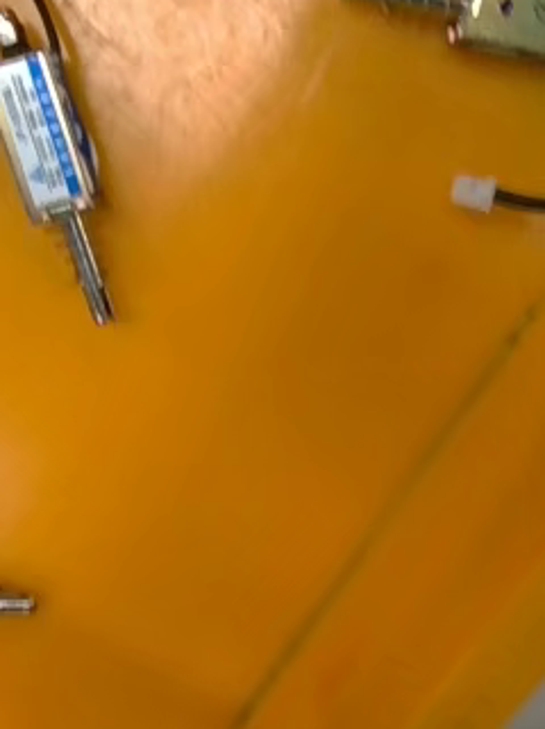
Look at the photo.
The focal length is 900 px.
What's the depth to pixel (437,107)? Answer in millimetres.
193 millimetres
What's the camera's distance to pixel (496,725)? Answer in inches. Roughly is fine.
6 inches
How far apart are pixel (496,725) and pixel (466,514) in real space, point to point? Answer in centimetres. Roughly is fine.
5 centimetres
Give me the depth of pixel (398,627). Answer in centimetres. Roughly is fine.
18 centimetres
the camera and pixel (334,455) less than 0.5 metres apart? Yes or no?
Yes
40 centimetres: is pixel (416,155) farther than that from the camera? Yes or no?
No
